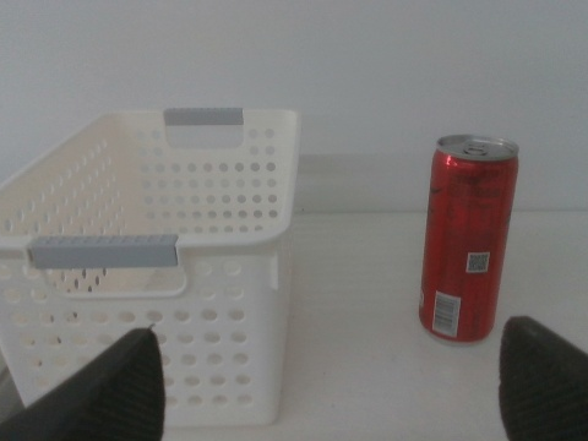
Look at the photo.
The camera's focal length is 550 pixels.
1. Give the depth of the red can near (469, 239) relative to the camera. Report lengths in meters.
about 0.359 m
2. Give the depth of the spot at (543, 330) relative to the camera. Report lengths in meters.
about 0.105 m
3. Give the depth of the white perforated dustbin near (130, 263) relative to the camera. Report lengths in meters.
about 0.272 m
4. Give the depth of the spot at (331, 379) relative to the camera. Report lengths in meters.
about 0.388 m
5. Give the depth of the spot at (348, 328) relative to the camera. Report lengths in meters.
about 0.440 m
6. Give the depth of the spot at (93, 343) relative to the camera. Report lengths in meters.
about 0.315 m
